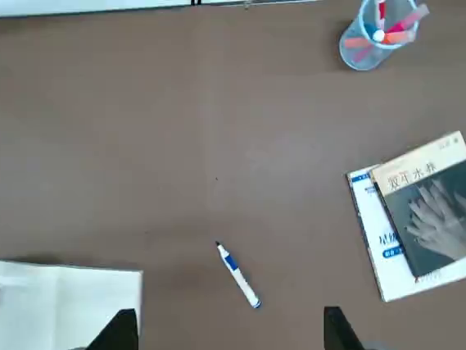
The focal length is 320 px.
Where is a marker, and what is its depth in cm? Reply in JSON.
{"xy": [228, 261], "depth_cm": 55.4}
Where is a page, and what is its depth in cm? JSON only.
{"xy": [21, 311], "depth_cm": 54.3}
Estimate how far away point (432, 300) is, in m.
0.576
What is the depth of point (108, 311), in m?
0.549
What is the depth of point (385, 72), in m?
0.567
